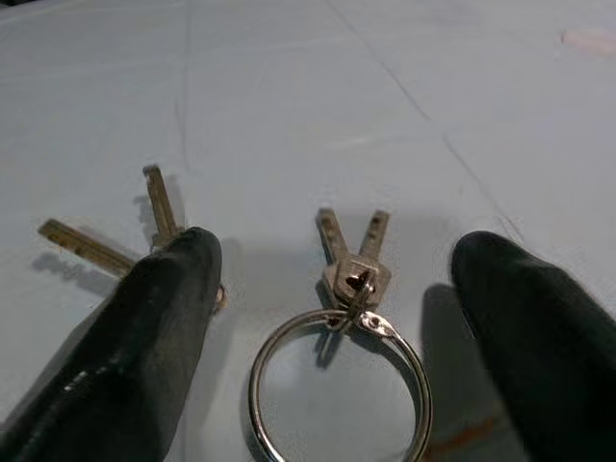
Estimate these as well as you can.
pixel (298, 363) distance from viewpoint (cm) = 9.6
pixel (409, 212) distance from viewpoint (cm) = 13.5
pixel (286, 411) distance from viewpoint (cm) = 8.7
